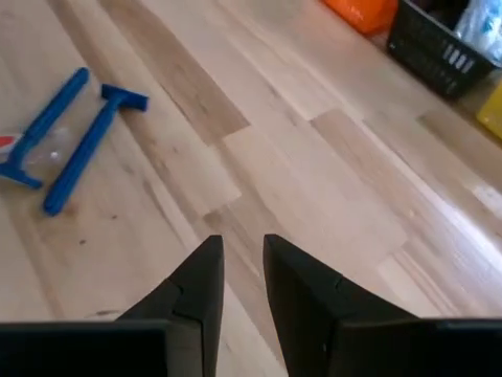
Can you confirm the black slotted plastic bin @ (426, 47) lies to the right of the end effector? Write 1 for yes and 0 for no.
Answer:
1
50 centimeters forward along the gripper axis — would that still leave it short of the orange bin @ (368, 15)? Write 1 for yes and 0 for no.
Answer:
0
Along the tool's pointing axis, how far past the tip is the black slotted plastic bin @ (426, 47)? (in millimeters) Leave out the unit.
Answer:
231
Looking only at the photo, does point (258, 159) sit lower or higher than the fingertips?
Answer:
higher
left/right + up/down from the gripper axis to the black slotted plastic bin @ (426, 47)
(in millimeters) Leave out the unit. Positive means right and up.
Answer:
(178, 68)
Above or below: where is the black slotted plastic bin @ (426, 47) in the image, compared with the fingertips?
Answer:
above
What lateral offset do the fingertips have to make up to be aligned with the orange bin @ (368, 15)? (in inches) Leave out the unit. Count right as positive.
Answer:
5.5
